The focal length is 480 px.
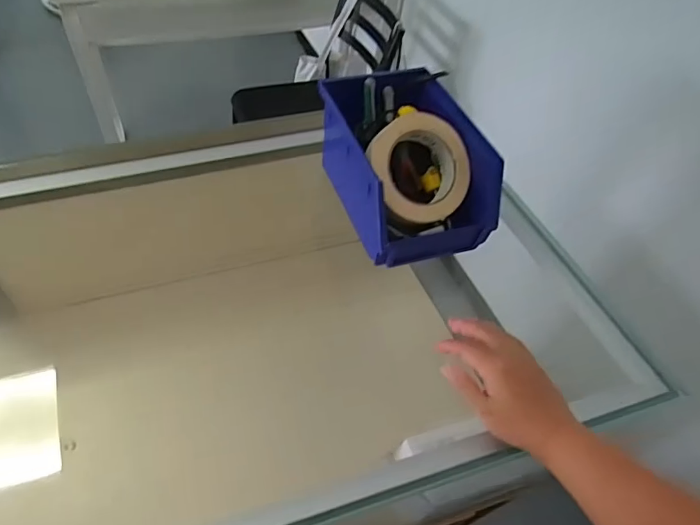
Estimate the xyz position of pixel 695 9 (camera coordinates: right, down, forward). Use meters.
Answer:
(0.660, -0.486, 1.085)

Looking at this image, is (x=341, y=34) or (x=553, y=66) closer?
(x=553, y=66)

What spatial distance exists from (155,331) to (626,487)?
719 millimetres

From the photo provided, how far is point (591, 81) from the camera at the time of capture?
4.480 ft

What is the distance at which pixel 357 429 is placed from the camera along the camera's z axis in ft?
2.570

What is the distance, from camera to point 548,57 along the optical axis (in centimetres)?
151.3

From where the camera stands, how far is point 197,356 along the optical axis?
83.5 cm

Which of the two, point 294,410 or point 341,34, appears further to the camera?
point 341,34

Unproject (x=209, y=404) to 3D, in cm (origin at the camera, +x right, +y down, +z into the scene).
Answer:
(-25.8, 26.0, 81.9)

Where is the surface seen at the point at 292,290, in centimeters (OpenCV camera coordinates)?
(-10.8, 5.3, 85.2)

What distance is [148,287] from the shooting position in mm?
822

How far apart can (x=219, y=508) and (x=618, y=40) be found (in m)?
1.356

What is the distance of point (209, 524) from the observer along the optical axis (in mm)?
736

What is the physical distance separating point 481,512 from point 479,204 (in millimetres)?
404

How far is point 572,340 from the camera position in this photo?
1.898ft

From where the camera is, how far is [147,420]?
0.777 m

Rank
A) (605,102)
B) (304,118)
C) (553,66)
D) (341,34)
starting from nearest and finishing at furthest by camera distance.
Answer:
(304,118), (605,102), (553,66), (341,34)

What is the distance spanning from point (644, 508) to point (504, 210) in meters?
0.381

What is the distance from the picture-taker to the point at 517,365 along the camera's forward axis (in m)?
0.444

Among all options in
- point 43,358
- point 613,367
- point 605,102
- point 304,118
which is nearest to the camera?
point 613,367

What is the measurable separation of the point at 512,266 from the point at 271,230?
41.1cm

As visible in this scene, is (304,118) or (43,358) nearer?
(304,118)

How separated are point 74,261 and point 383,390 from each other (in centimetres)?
56.7
